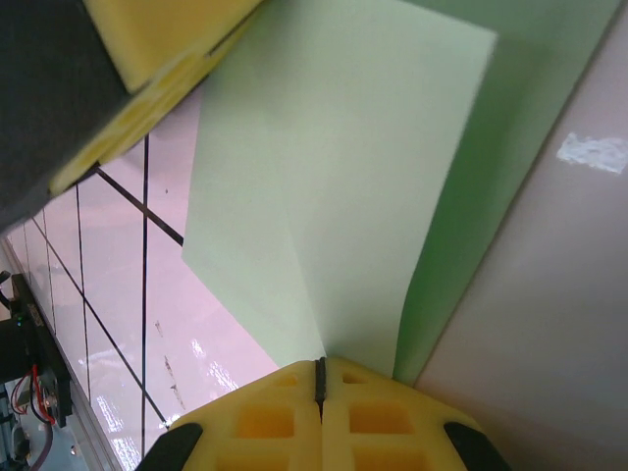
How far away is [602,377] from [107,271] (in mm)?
224

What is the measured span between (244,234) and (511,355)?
0.248ft

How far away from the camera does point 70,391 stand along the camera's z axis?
354mm

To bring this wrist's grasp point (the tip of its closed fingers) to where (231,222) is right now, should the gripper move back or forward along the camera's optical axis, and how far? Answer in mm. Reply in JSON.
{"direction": "forward", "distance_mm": 25}

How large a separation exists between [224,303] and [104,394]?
0.199 metres

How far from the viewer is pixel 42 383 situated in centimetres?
38.8

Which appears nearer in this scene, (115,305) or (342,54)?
(342,54)

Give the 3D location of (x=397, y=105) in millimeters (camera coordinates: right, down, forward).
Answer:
(16, -25, 72)

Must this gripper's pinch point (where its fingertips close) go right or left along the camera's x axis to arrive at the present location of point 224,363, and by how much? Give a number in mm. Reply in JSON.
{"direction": "left", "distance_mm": 33}

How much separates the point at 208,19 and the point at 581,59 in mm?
56

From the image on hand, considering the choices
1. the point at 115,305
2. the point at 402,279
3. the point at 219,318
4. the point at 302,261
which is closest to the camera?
the point at 402,279

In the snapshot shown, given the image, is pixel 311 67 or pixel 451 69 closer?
pixel 451 69

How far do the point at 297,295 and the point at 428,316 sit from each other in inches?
1.46

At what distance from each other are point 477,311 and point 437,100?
0.037m

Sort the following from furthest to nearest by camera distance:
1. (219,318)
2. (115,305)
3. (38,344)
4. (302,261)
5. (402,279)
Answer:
1. (38,344)
2. (115,305)
3. (219,318)
4. (302,261)
5. (402,279)

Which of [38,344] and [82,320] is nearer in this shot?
[82,320]

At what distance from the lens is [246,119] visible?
0.343 feet

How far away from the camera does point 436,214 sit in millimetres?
70

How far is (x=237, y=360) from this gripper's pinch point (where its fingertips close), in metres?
0.044

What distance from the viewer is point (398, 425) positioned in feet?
0.230

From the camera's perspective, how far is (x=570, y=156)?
54mm

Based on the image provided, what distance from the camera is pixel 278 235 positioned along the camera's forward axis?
103mm

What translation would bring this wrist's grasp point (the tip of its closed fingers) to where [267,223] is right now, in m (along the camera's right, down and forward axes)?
(-0.015, -0.039, 0.012)

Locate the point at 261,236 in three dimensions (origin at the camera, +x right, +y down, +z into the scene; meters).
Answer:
(-0.014, -0.001, 0.108)

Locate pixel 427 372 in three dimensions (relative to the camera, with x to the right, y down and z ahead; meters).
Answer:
(0.022, 0.026, 0.076)

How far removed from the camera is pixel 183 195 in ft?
0.448

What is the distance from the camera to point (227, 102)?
110mm
